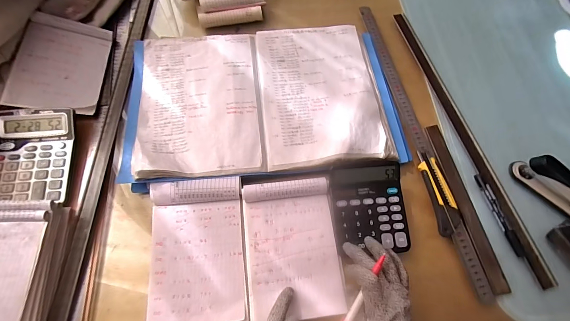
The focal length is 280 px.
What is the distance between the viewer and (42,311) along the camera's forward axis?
37.1 centimetres

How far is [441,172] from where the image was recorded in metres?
0.474

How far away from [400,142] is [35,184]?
615 millimetres

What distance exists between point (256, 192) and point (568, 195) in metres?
0.499

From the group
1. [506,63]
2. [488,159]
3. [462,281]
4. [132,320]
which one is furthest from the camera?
[506,63]

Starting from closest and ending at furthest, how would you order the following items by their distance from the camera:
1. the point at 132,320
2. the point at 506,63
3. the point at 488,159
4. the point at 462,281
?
1. the point at 132,320
2. the point at 462,281
3. the point at 488,159
4. the point at 506,63

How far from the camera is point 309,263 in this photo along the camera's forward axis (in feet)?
1.362

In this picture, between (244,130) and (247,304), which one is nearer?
(247,304)

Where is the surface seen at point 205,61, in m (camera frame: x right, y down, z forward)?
(-0.157, -0.194, 0.545)

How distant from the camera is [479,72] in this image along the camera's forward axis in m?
0.587

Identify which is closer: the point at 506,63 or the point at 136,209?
the point at 136,209

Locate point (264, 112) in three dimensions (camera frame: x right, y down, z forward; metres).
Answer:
(-0.038, -0.087, 0.500)

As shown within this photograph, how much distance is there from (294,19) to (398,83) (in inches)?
10.88

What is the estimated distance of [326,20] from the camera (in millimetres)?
629

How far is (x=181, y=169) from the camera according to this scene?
444 millimetres

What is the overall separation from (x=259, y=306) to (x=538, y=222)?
1.570 feet

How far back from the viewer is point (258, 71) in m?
0.534

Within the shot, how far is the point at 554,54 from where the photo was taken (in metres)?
0.601

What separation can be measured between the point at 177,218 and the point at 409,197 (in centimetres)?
39.0

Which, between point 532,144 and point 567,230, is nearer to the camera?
point 567,230

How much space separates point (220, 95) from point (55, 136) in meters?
0.297

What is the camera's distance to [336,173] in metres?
0.443

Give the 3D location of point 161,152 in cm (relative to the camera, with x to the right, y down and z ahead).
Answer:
(-20.4, -1.3, 45.7)
